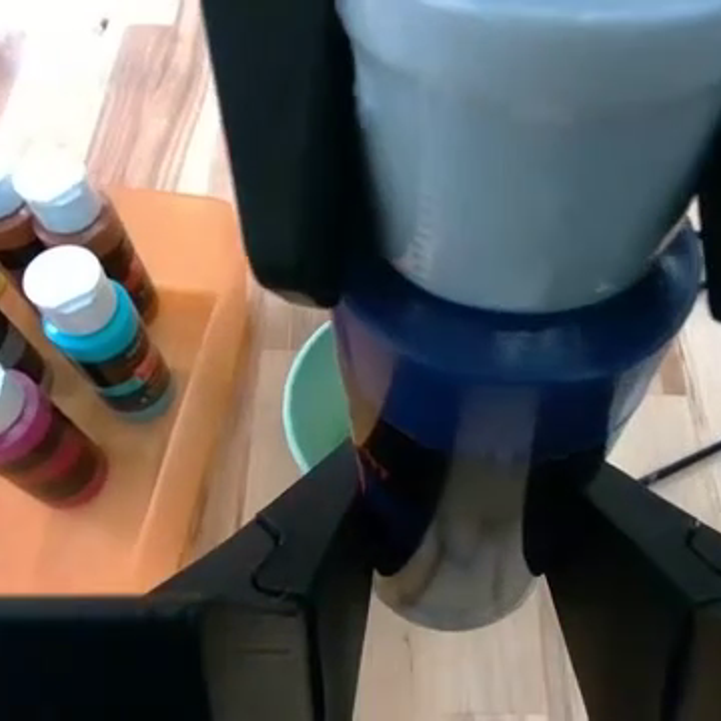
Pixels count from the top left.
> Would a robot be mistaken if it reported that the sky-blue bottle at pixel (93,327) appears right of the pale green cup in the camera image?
Yes
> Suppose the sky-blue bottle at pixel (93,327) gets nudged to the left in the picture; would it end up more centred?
No
